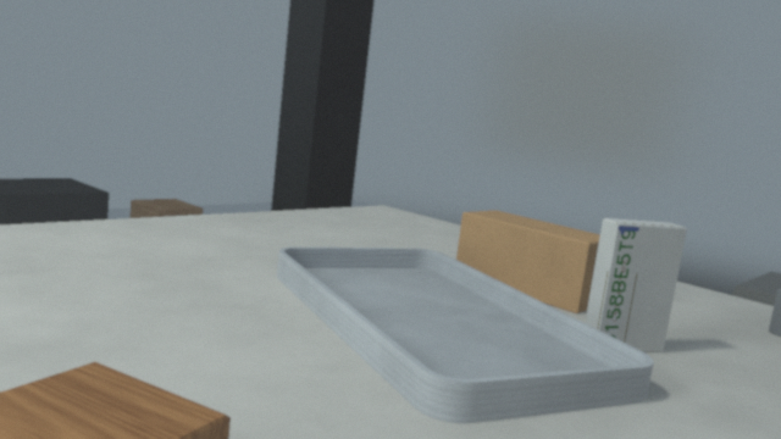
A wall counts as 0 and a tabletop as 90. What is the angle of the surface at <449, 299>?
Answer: 90°
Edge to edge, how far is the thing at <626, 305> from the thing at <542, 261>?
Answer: 4.7 cm
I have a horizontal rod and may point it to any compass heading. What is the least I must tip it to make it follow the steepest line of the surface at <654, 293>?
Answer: 90°
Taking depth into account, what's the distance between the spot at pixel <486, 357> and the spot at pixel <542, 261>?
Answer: 12.4 cm
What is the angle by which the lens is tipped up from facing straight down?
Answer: 80°
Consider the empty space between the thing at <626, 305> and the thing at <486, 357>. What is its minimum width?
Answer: 0.9 cm
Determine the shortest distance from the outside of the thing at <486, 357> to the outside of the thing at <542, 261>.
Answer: 1.4 cm
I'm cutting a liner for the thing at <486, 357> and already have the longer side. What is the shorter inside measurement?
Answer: 10.2 cm
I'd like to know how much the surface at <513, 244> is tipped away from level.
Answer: 90°
